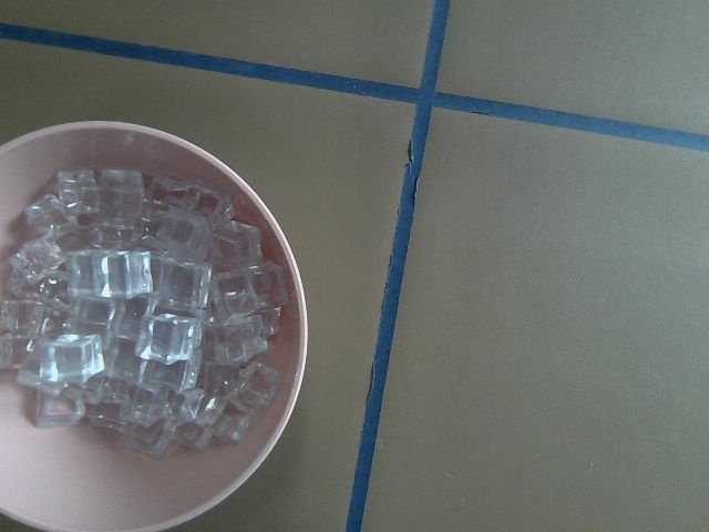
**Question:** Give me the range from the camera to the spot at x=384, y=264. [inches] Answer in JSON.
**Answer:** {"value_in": 13.4}

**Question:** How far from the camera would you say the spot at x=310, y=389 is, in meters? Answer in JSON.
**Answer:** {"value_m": 0.342}

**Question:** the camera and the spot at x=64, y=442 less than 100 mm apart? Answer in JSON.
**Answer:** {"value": false}

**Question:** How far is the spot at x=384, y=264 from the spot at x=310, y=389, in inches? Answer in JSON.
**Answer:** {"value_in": 3.8}

